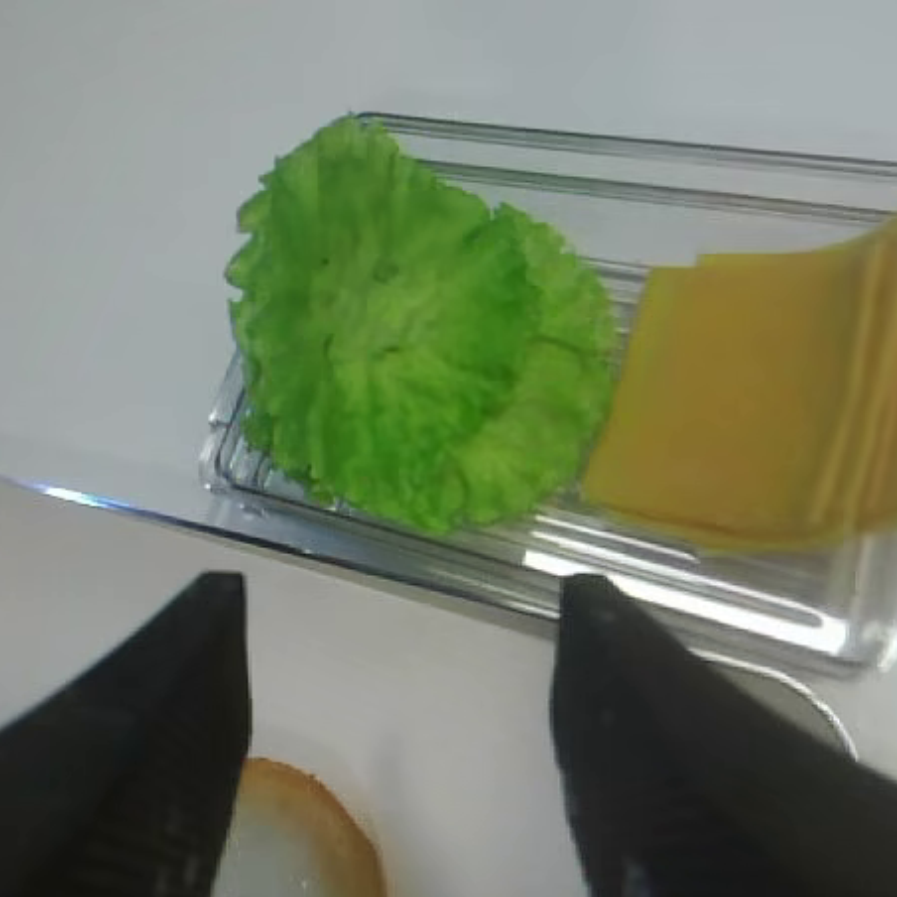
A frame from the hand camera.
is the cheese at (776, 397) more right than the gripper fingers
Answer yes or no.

yes

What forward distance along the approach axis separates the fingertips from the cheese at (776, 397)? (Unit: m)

0.155 m forward.

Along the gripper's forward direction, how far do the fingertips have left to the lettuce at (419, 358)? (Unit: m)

I'd say 0.205 m.

